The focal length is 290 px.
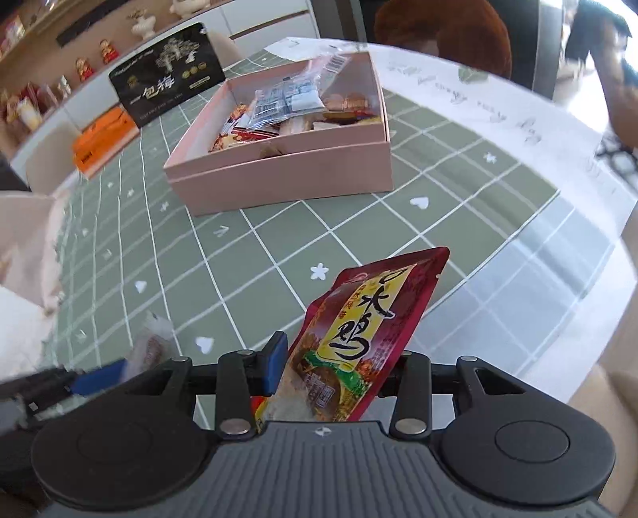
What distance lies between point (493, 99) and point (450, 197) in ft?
0.666

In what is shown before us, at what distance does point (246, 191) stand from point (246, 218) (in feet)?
0.083

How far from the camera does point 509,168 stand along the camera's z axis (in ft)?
0.755

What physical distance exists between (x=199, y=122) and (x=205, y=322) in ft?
0.722

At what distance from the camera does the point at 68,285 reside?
29.4 centimetres

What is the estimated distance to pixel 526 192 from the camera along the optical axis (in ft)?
0.696

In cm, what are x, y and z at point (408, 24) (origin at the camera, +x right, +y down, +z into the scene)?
(30.3, -85.0, 74.1)

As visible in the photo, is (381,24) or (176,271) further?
(381,24)

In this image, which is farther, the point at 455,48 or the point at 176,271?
the point at 455,48

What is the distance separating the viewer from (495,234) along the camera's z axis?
19.9 cm

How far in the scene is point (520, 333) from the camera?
157 millimetres

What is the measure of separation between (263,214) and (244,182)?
1.35 inches

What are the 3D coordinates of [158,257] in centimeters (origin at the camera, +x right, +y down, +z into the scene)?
(-16.5, -1.2, 26.9)

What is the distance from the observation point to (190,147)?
0.269 metres

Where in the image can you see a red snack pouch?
(367,335)

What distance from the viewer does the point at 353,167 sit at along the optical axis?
22.4 cm

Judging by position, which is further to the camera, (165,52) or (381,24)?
(381,24)

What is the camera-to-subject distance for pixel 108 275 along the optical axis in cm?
27.8
